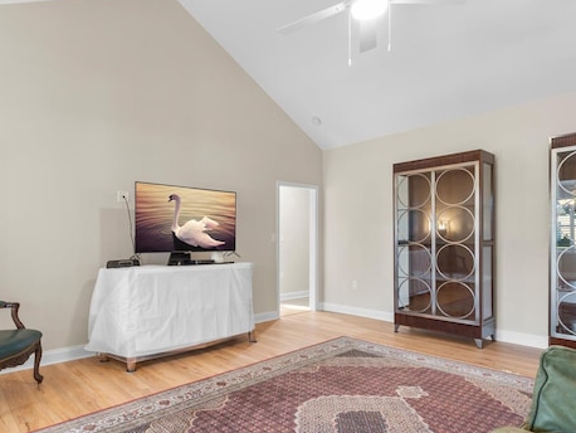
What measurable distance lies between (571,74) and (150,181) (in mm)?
4169

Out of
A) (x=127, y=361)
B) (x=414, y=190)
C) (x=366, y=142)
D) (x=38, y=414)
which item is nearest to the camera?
(x=38, y=414)

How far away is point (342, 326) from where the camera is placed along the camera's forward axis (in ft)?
15.3

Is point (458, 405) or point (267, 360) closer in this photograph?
point (458, 405)

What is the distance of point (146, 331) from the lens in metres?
3.11

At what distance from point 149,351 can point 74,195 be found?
1596 mm

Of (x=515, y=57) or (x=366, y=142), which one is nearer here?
(x=515, y=57)

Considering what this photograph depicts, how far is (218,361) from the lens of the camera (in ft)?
10.9

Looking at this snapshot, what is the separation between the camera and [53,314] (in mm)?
3202

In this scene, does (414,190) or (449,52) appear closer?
(449,52)

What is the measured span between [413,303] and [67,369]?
368 cm

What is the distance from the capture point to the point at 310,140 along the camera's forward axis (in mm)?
5707

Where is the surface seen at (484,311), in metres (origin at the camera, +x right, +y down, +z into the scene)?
(2.04, 1.00, 3.98)

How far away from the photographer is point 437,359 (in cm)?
342

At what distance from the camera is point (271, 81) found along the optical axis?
489 centimetres

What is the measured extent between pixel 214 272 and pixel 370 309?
2.52 metres

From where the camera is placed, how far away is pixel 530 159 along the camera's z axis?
4.01 metres

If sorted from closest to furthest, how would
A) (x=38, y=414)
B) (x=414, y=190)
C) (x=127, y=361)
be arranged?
(x=38, y=414), (x=127, y=361), (x=414, y=190)

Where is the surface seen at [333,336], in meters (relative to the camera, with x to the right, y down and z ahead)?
(0.51, 1.37, 4.20)

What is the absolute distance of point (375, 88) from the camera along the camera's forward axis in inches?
175

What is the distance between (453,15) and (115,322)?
13.0ft

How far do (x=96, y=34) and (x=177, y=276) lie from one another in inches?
96.8

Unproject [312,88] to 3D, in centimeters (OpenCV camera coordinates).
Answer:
(29, -160, 478)
